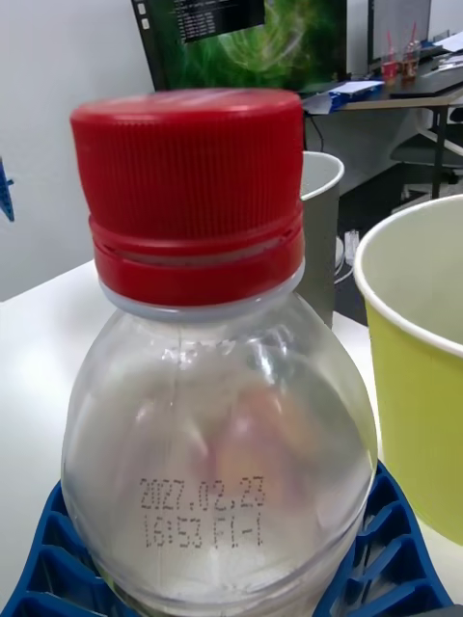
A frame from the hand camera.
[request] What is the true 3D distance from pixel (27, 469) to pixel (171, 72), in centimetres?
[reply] Pixel (171, 72) lies at a distance from pixel (27, 469) of about 140.9 centimetres.
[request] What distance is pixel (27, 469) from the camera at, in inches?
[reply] The z-distance from the camera to pixel (27, 469) is 18.2 inches.
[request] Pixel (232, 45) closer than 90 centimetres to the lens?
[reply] Nope.
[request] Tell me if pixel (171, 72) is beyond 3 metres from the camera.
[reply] Nope.
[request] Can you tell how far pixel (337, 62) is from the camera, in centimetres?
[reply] In camera coordinates, pixel (337, 62) has a depth of 189.9 centimetres.
